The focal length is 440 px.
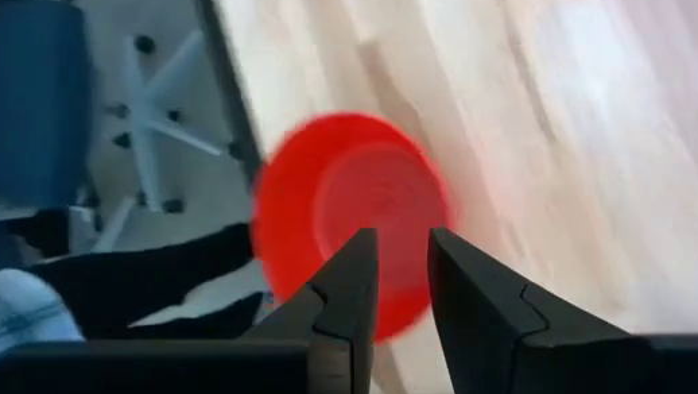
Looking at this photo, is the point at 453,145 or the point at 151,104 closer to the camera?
the point at 453,145

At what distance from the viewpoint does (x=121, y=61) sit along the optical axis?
171.0cm

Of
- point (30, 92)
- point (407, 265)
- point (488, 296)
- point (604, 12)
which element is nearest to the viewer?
point (488, 296)

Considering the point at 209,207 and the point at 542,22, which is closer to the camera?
the point at 542,22

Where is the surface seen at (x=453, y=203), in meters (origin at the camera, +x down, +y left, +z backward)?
(0.003, -0.058, -0.240)

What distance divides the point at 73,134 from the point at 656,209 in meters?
1.259

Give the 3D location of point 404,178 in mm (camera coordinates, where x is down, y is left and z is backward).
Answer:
(-11, -33, -254)

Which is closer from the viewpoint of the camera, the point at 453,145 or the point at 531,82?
the point at 531,82

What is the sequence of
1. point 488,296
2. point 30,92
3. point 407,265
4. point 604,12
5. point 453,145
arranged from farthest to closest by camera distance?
point 30,92
point 407,265
point 453,145
point 604,12
point 488,296

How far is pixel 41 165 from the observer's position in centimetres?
111.0

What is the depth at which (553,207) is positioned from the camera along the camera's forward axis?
21.3cm

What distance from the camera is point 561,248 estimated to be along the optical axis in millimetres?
213

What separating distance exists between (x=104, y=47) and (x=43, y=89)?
86.6 centimetres

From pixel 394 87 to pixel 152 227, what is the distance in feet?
5.334

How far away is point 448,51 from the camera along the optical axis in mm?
234

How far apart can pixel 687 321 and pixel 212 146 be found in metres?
1.426

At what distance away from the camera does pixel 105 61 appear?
71.25 inches

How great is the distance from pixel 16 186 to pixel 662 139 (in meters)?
1.413

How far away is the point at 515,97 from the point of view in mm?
218

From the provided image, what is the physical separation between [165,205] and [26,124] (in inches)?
21.39

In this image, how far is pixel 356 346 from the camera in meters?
0.064

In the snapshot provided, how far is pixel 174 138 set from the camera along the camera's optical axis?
1568 mm

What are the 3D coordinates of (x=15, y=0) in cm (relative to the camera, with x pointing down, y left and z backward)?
(-49.9, 84.8, -112.5)
